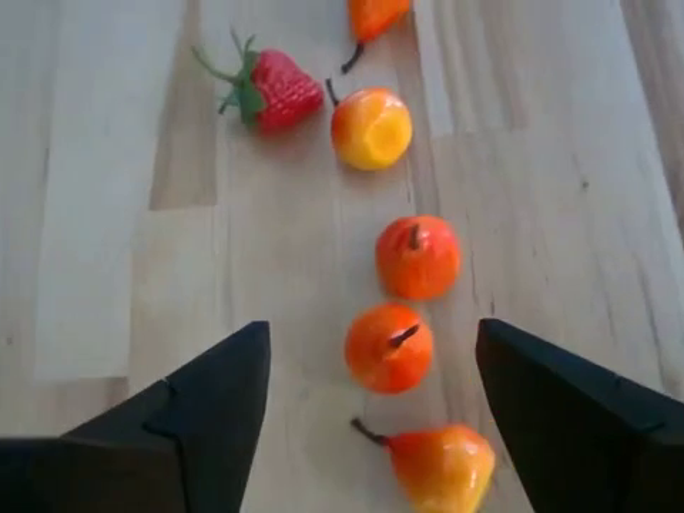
(1) Do I correct left or right to get aligned with the strawberry?
Solution: Left, as far as I can tell.
(2) how far sideways is the pear from the tool tip
Solution: Around 2.3 cm right.
(3) Tell me whether the jaws would still fall short of the strawberry once pushed 20 cm along their axis.
Solution: no
(4) The strawberry: how far above or below the gripper axis, as the wrist camera sees it?
Solution: 5.5 cm up relative to the gripper axis.
